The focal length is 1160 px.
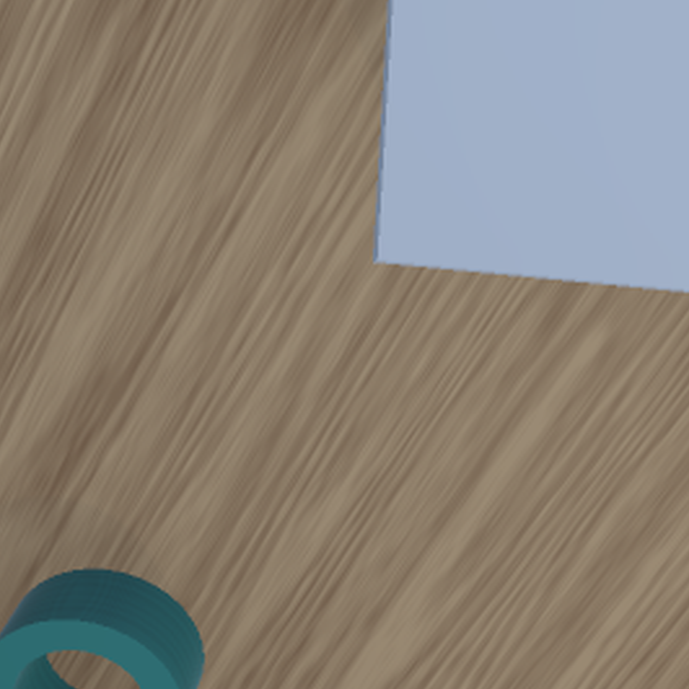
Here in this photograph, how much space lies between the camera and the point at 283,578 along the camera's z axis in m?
0.294

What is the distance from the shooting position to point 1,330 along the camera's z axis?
0.899 feet

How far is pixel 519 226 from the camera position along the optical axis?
0.183 metres

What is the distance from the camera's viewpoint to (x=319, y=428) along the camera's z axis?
0.273 m

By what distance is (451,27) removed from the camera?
0.560ft

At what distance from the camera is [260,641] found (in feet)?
0.994

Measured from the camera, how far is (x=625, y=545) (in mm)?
276
